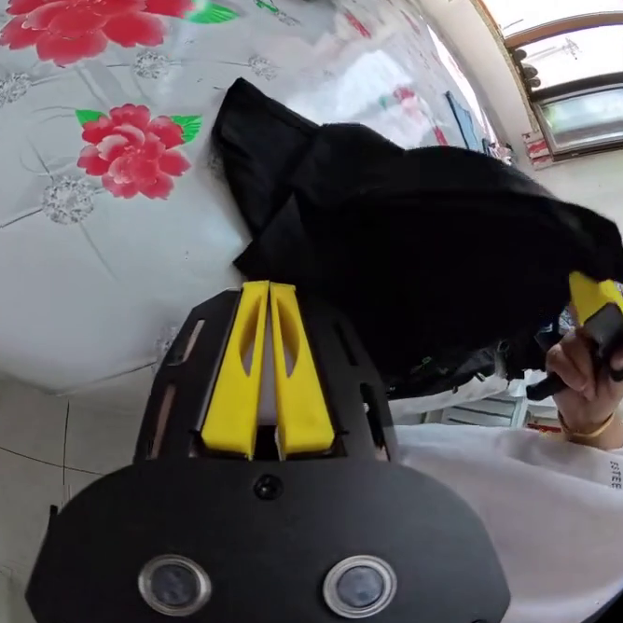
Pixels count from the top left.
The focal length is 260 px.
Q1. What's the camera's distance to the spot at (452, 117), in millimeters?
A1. Maybe 710 mm.

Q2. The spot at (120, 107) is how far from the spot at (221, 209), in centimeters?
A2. My estimate is 12.5 cm.

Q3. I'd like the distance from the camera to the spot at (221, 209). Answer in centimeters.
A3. The spot at (221, 209) sits about 19.1 cm away.

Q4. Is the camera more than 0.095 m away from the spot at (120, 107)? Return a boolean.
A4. True

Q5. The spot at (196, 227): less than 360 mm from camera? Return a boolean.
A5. True

